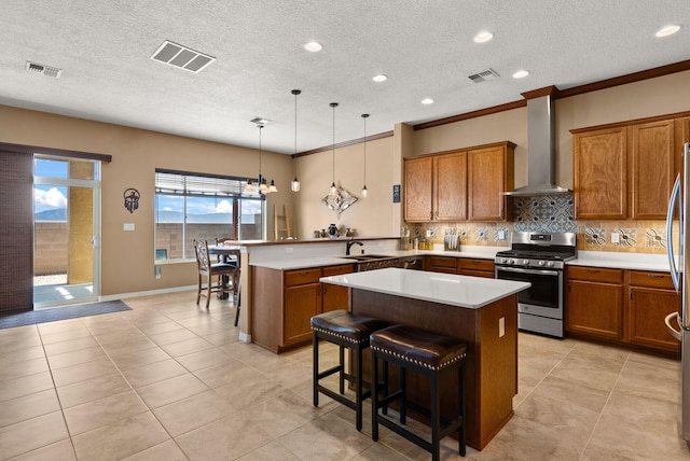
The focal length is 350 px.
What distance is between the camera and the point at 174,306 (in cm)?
562

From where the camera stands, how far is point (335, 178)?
7641 millimetres

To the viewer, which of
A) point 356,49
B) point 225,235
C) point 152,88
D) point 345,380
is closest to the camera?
point 345,380

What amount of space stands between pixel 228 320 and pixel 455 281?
340cm

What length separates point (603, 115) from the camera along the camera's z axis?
4297 mm

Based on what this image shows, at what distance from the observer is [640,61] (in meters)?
3.75

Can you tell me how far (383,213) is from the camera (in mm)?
6727

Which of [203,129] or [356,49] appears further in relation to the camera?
[203,129]

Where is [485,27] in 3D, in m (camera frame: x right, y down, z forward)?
(1.24, -1.79, 3.12)

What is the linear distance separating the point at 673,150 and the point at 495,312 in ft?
10.2

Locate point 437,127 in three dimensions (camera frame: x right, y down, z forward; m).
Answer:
(1.55, -1.73, 5.95)

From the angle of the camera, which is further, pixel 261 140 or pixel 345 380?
pixel 261 140

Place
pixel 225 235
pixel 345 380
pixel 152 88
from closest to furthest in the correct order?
pixel 345 380
pixel 152 88
pixel 225 235

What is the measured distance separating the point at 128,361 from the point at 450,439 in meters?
3.00

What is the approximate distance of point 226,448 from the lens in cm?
209

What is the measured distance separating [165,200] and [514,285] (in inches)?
256

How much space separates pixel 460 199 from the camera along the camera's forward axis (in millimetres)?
5301

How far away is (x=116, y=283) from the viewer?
20.0 ft

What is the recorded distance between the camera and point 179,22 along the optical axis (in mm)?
2998

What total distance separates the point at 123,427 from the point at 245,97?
3954 mm

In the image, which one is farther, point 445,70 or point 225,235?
point 225,235

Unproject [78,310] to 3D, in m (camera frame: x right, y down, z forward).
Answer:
(-4.01, 1.21, 5.32)

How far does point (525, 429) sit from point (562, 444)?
0.21 meters
